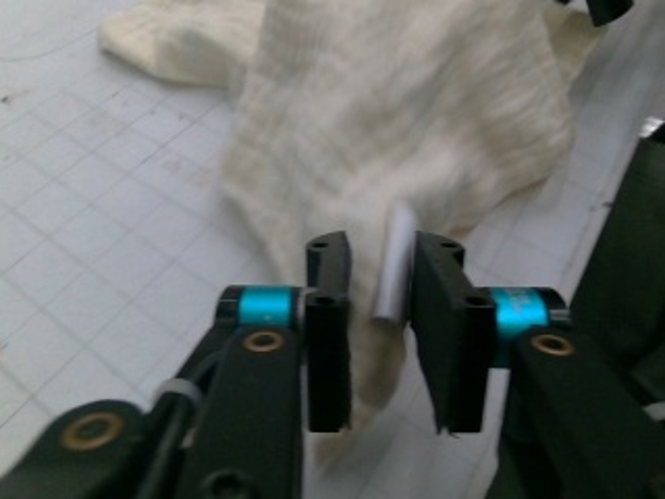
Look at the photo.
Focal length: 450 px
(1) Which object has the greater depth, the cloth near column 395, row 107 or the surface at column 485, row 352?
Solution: Depth comparison of the cloth near column 395, row 107 and the surface at column 485, row 352: the farther is the cloth near column 395, row 107.
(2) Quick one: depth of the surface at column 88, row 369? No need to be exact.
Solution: The depth at the surface at column 88, row 369 is 142 mm.
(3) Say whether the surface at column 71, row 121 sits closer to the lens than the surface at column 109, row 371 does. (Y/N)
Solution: N
